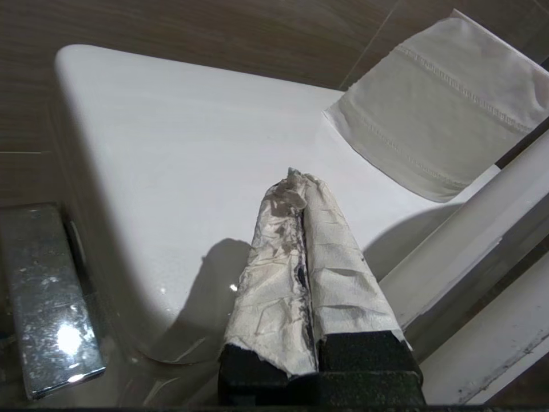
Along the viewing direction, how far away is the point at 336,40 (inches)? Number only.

16.1

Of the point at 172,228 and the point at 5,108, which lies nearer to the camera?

point at 172,228

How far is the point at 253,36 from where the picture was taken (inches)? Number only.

14.0

